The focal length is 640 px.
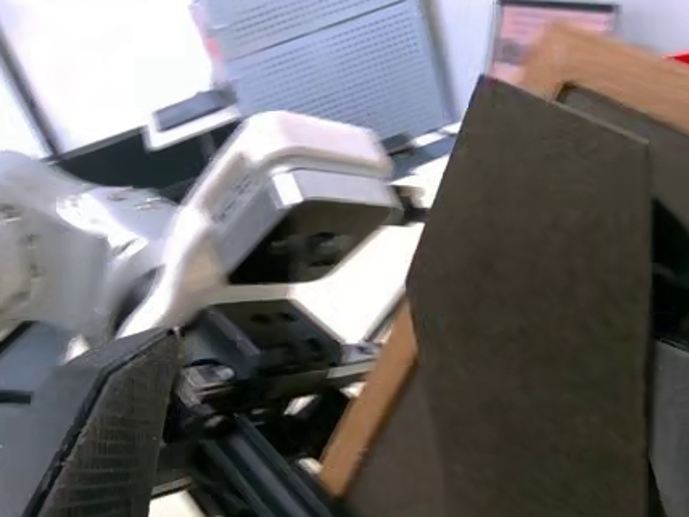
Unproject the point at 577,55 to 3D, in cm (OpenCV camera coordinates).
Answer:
(4.0, -3.5, 11.1)

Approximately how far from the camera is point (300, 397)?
18.2cm

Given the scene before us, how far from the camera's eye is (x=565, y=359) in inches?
3.87

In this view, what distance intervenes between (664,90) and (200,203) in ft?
0.380

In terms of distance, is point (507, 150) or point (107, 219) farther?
point (107, 219)

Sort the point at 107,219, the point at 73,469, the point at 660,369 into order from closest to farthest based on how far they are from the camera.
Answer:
the point at 73,469, the point at 660,369, the point at 107,219

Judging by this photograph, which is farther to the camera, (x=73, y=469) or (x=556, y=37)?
(x=556, y=37)

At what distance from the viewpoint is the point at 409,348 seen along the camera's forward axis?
0.459 feet

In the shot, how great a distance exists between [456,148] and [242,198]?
0.075m

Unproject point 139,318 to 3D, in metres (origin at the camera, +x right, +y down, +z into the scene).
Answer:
(-0.061, 0.018, 0.187)

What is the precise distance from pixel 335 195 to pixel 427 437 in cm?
6.4

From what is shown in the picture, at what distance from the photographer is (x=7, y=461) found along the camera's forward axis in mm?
64

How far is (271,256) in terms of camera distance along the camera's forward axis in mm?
172

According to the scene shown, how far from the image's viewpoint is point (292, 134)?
163 mm

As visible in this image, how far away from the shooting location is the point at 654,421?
9.1cm

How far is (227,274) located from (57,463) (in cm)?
11.3

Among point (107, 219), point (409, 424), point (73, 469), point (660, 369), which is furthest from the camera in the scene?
point (107, 219)

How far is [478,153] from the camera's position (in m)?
0.102

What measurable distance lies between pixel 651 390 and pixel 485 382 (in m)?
0.026

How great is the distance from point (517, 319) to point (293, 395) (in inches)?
3.66

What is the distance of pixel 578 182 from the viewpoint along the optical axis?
0.093 metres

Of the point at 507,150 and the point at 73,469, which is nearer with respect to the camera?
the point at 73,469

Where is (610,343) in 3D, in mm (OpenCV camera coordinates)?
(39, 13, 94)
